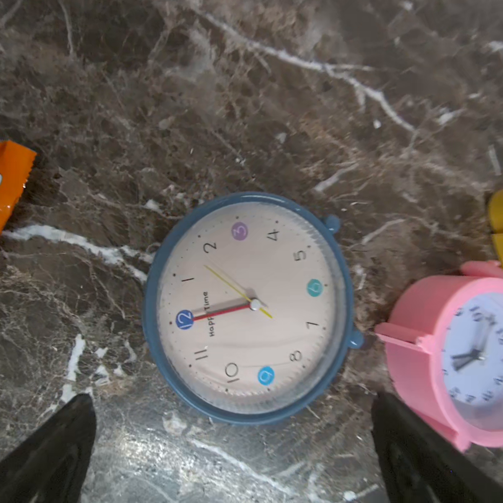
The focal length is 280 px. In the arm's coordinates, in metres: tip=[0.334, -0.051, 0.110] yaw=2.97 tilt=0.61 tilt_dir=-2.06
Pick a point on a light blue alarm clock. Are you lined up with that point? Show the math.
Light blue alarm clock: at (251, 332)
Spot straight below the gripper: (208, 358)
Offset right in the picture: about 0.026 m
Offset up in the picture: about 0.013 m
Picture right, in the arm's axes = (cos(yaw), sin(yaw)) = (cos(2.97), sin(2.97)) = (-0.985, 0.171)
Picture up, in the arm's axes = (-sin(yaw), cos(yaw)) = (-0.171, -0.985)
Move = offset right * picture right + offset up * picture up = 0.026 * (-0.985, 0.171) + 0.013 * (-0.171, -0.985) = (-0.028, -0.008) m
New position = tip + move = (0.334, -0.051) + (-0.028, -0.008) = (0.306, -0.059) m
Length of the move = sqrt((-0.028)^2 + (-0.008)^2) = 0.029 m
Lined up (within 0.02 m)? 0.029 >= 0.02, so no
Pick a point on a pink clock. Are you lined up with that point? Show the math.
Pink clock: at (467, 336)
Spot straight below the gripper: (208, 358)
Offset right in the picture: about 0.185 m
Offset up in the picture: about 0.004 m
Picture right, in the arm's axes = (cos(yaw), sin(yaw)) = (cos(2.97), sin(2.97)) = (-0.985, 0.171)
Picture up, in the arm's axes = (-sin(yaw), cos(yaw)) = (-0.171, -0.985)
Move = offset right * picture right + offset up * picture up = 0.185 * (-0.985, 0.171) + 0.004 * (-0.171, -0.985) = (-0.183, 0.028) m
New position = tip + move = (0.334, -0.051) + (-0.183, 0.028) = (0.151, -0.023) m
Length of the move = sqrt((-0.183)^2 + 0.028^2) = 0.185 m
Lined up (within 0.02 m)? 0.185 >= 0.02, so no
